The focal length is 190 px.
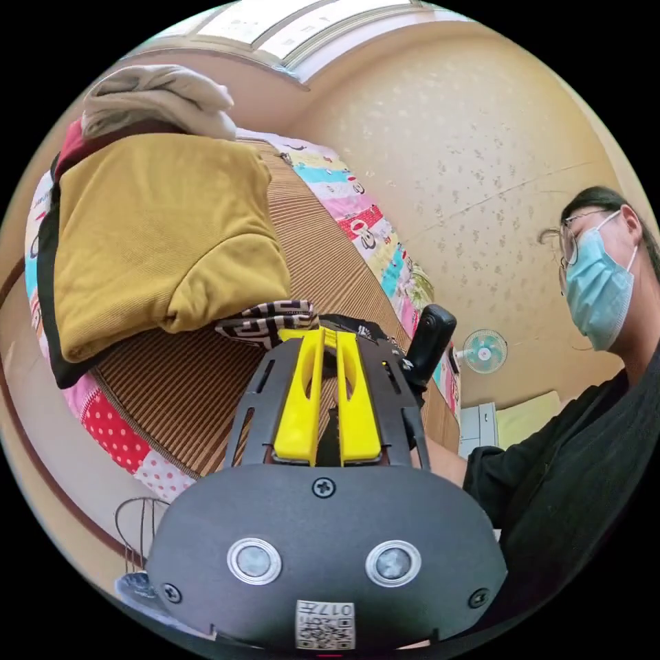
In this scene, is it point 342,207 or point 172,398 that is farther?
point 342,207

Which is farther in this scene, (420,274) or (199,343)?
(420,274)

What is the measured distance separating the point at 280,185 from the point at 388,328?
80.2cm

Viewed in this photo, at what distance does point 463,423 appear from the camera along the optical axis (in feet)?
7.08

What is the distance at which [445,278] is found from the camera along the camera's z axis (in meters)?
1.58

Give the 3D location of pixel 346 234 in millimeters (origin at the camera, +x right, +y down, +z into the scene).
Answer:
(67, -514, 889)

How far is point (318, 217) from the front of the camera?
2.466ft

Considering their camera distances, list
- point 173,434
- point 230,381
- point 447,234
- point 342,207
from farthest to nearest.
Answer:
point 447,234 > point 342,207 > point 230,381 > point 173,434

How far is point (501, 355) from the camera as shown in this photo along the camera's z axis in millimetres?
1359

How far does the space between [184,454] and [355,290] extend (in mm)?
754

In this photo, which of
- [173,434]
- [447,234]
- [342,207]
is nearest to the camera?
[173,434]

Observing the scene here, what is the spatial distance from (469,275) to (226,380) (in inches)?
76.48

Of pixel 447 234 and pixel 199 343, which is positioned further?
pixel 447 234

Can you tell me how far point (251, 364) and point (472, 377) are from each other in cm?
258.8

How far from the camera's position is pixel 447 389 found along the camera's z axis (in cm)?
135.2

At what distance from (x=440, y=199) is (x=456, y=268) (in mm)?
628

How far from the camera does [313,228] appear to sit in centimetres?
70.1

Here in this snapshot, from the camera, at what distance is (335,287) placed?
0.69m

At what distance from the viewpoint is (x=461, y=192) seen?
1.08 metres

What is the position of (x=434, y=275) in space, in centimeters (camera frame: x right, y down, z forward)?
(94.0, -57.7, 161.6)

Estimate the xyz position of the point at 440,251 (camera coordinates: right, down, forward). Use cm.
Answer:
(94.3, -75.7, 146.2)

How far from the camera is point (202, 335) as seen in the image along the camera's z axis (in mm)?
334

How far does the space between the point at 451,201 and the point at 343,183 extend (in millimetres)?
888
